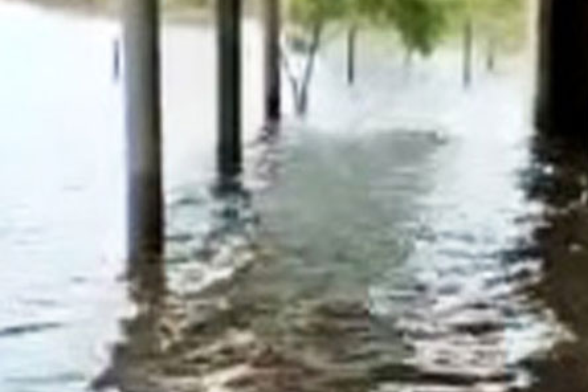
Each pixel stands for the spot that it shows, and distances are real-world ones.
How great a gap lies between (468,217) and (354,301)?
3442mm

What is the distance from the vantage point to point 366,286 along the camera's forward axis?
10676 millimetres

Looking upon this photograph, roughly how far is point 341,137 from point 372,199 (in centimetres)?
539

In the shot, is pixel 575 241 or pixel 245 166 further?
pixel 245 166

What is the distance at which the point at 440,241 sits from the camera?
12.3 m

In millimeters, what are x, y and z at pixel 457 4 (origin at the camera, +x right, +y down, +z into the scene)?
(2915, -3412, 29669)

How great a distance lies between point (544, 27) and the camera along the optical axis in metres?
20.6

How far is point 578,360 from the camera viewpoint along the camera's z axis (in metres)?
8.67

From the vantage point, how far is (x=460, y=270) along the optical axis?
1115 centimetres

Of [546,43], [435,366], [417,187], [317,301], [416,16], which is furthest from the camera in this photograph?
[416,16]

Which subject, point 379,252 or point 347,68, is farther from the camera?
point 347,68

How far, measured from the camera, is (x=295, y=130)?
20.7m

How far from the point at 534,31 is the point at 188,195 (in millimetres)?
8493

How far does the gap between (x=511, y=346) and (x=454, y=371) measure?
2.05ft

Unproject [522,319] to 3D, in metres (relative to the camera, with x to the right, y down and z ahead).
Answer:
(1.32, 0.71, 9.62)

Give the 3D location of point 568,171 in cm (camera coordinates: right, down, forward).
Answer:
(273, -24, 1655)

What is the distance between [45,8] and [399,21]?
24072mm

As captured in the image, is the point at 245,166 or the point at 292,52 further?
the point at 292,52

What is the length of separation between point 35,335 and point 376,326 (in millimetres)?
1912

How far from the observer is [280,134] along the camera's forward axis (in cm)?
2019

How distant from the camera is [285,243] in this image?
40.3ft

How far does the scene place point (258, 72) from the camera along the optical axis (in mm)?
29599

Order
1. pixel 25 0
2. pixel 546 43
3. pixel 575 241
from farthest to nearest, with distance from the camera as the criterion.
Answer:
pixel 25 0 > pixel 546 43 > pixel 575 241
